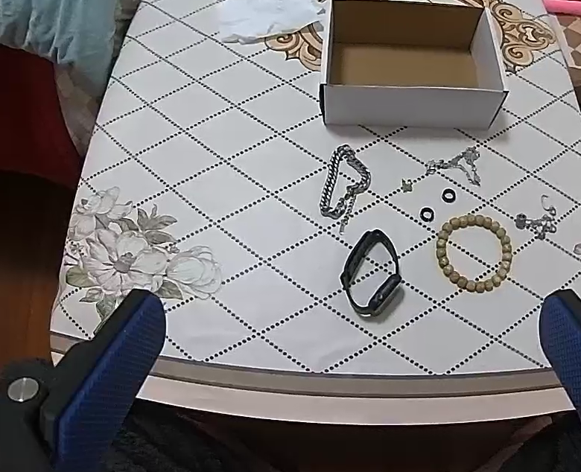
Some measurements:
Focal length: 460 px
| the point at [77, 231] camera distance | 0.452 meters |
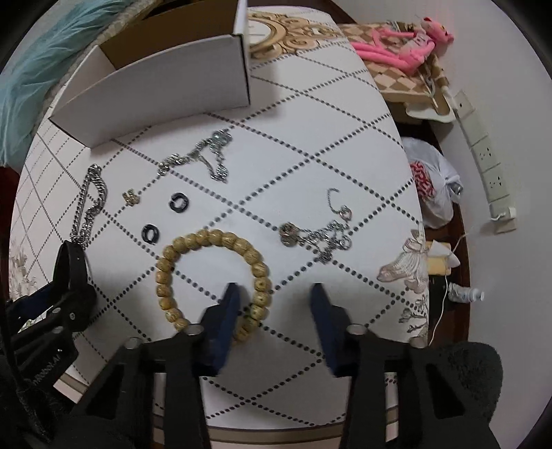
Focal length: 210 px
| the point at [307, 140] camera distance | 0.144 meters |
